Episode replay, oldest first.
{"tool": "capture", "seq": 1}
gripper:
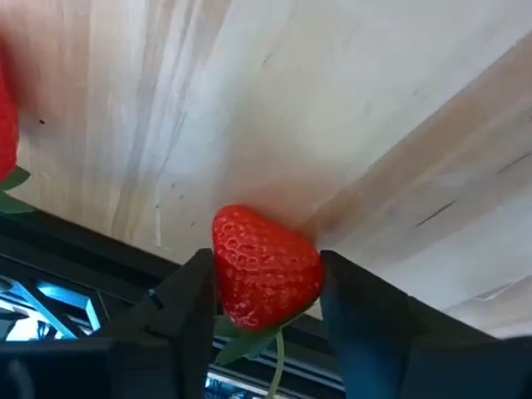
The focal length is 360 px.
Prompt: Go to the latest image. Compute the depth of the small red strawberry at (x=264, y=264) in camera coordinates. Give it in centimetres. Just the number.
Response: 9.5

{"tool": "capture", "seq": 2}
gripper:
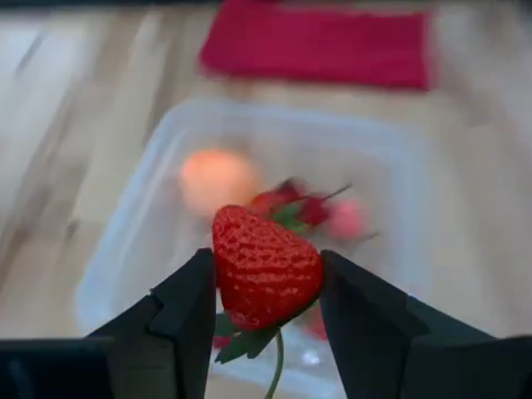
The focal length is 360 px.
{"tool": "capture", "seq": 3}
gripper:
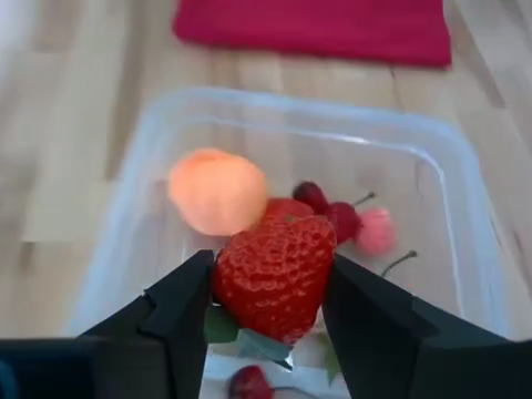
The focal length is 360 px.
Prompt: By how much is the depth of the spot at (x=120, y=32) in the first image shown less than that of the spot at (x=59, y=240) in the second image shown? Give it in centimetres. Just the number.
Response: 21.5

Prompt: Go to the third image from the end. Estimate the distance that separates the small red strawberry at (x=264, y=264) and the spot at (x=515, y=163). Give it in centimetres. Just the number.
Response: 6.2

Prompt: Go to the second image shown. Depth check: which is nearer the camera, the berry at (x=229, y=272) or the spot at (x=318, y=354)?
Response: berry at (x=229, y=272)

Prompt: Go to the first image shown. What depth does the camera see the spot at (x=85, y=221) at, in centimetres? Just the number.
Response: 12.9

